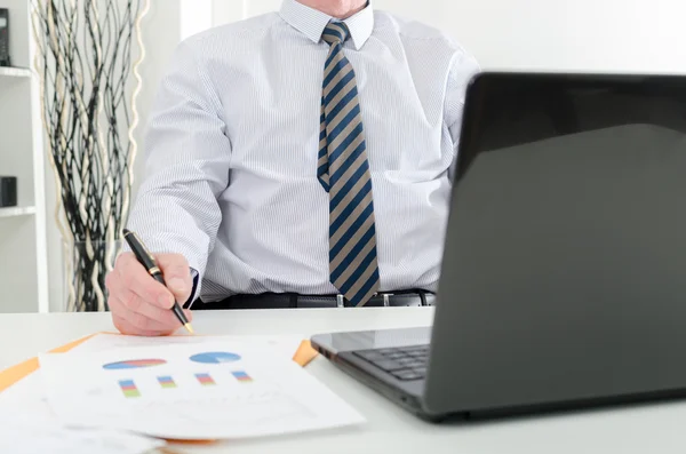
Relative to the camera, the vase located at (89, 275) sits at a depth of 2.781 m.
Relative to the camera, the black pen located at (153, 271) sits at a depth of 1.421 m.
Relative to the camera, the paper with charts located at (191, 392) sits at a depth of 1.149 m.
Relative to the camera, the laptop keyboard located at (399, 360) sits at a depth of 1.191 m.
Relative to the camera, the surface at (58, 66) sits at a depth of 2.855 m.
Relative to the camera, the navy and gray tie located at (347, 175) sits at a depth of 1.874 m.
